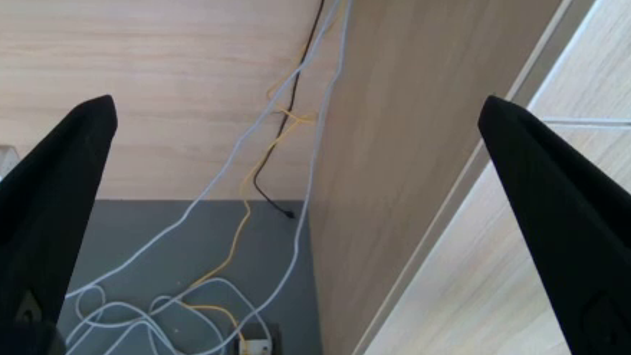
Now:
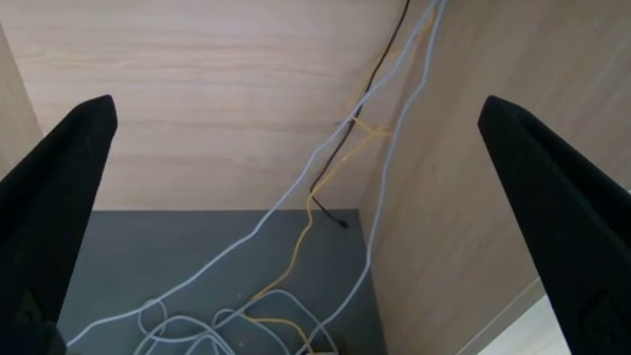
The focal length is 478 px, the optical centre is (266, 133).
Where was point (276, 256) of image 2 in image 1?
[219, 245]
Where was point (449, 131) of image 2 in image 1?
[360, 117]
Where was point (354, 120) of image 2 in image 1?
[285, 108]
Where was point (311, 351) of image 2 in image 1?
[242, 337]
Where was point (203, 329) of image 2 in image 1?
[139, 315]
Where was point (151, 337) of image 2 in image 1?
[87, 322]
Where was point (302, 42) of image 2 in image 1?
[224, 30]
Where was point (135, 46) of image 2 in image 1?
[61, 33]
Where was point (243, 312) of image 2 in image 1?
[180, 299]
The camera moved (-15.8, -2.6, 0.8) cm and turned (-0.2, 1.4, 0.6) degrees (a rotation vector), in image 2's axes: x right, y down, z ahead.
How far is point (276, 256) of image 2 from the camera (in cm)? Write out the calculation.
In image 1: (219, 245)
Lens distortion: small
With the camera's turn undone = (219, 245) rotated by (0.2, -1.4, -0.6) degrees = (208, 244)
Disparity in x = 208 - 276 = -68 px
Pixels from centre = 208 - 266 = -58 px
Depth = (focal length × move right - pixels from centre × move ahead) / disparity = (478 × (-15.8) - (-58) × 0.8) / (-68) = (-7552.4 - (-46.4)) / (-68) = -7506 / (-68) = 110.4 cm
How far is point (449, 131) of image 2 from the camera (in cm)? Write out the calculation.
In image 1: (360, 117)
Lens distortion: small
With the camera's turn undone = (360, 117) rotated by (0.2, -1.4, -0.6) degrees = (348, 114)
Disparity in x = 348 - 449 = -101 px
Pixels from centre = 348 - 266 = 82 px
Depth = (focal length × move right - pixels from centre × move ahead) / disparity = (478 × (-15.8) - 82 × 0.8) / (-101) = (-7552.4 - 65.6) / (-101) = -7618 / (-101) = 75.4 cm
